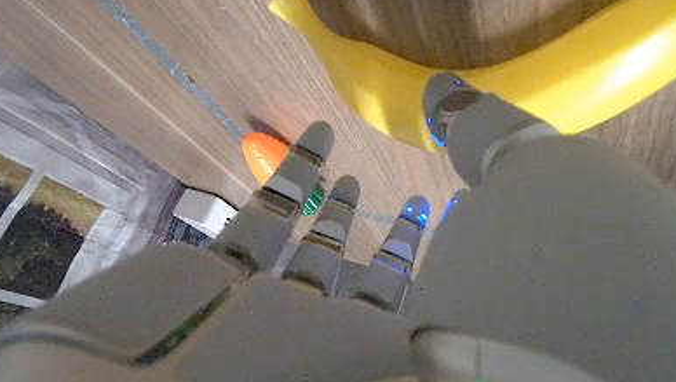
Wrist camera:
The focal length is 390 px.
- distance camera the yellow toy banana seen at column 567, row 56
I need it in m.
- About 0.129 m.
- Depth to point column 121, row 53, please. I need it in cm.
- About 33.3 cm.
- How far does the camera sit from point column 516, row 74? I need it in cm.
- About 14.4 cm.
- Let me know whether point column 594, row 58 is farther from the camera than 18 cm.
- No.
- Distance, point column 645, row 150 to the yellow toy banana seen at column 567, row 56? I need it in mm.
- About 79 mm.
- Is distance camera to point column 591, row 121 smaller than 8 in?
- Yes.
